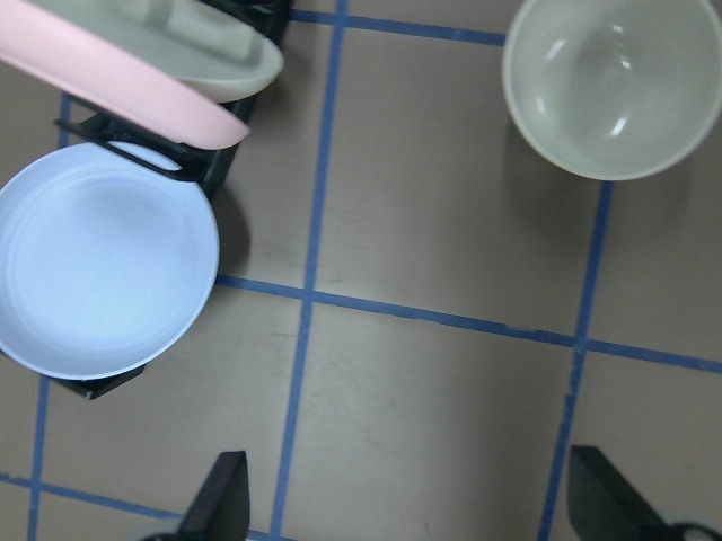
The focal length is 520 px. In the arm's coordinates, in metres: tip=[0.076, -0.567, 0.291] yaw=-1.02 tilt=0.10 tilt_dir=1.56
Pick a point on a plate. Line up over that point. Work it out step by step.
Plate: at (108, 242)
Where the gripper would land: (409, 316)
Error right in the image ≈ -0.260 m
Error up in the image ≈ 0.070 m
Image right, in the arm's axes = (cos(yaw), sin(yaw)) = (cos(-1.02), sin(-1.02)) = (0.523, -0.852)
Image up, in the arm's axes = (-sin(yaw), cos(yaw)) = (0.852, 0.523)
Move = error right × image right + error up × image up = -0.260 × (0.523, -0.852) + 0.070 × (0.852, 0.523) = (-0.076, 0.258) m
Target = tip + move = (0.076, -0.567) + (-0.076, 0.258) = (0.000, -0.309) m
Distance to move = √((-0.076)² + 0.258²) = 0.269 m
Already lined up (within 0.02 m)? 0.269 ≥ 0.02, so no
